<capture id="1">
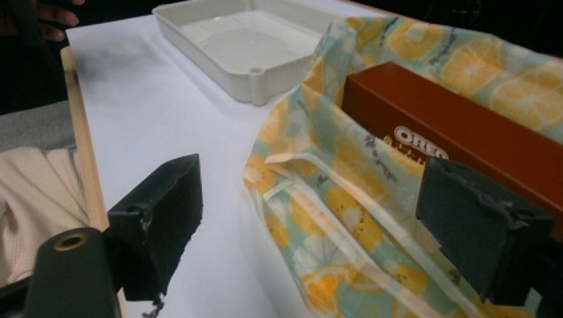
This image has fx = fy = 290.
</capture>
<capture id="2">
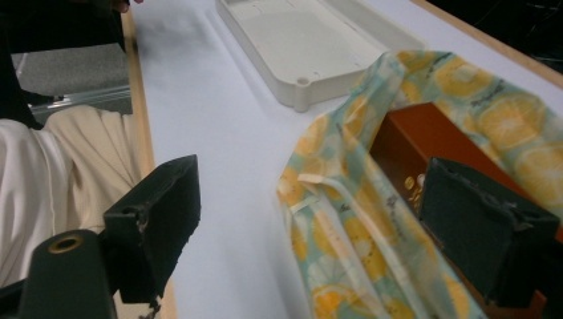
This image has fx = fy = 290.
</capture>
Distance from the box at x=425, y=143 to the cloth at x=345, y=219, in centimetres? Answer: 8.6 cm
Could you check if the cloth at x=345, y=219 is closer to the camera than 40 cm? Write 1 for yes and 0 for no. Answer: 1
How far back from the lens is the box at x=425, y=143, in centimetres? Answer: 22.2 cm
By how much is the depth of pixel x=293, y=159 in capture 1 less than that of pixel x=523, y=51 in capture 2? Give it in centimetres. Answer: 135.2 cm
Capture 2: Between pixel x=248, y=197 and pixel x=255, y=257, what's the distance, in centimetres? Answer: 5.5 cm
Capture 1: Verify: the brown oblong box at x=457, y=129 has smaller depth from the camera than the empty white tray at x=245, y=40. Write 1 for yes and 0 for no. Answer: 1
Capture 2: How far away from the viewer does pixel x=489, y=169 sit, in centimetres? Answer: 20.5 cm
